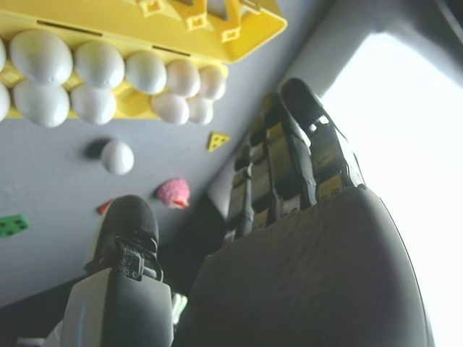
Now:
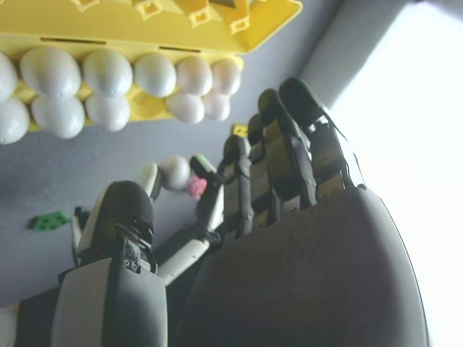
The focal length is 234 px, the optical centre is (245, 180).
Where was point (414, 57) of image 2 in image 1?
[376, 78]
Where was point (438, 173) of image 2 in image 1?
[396, 180]
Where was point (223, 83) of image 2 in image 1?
[209, 88]
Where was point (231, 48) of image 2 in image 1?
[218, 56]
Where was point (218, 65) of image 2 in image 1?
[205, 70]
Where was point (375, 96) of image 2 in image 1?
[343, 111]
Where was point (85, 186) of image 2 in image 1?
[52, 187]
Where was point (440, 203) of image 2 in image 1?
[399, 207]
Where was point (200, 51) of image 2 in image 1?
[190, 55]
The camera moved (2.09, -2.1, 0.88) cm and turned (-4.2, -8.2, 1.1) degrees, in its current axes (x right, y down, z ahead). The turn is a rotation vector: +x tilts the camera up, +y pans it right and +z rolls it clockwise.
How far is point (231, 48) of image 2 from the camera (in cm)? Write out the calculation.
Match in image 1: (218, 56)
Lens distortion: small
Without the rotation = (218, 56) rotated by (4.2, 8.2, -1.1) degrees = (249, 34)
Disparity in x = 249 - 231 = 18 px
Pixels from centre = 249 - 245 = 4 px
Depth = (focal length · move right - pixels from centre · move ahead) / disparity = (234 · 2.09 - 4 · 0.88) / 18 = (489.06 - 3.52) / 18 = 485.54 / 18 = 27.0 cm
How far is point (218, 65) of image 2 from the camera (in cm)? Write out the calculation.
Match in image 1: (205, 70)
Lens distortion: small
Without the rotation = (205, 70) rotated by (4.2, 8.2, -1.1) degrees = (236, 51)
Disparity in x = 236 - 218 = 18 px
Pixels from centre = 236 - 245 = -9 px
Depth = (focal length · move right - pixels from centre · move ahead) / disparity = (234 · 2.09 - (-9) · 0.88) / 18 = (489.06 - (-7.92)) / 18 = 496.98 / 18 = 27.6 cm
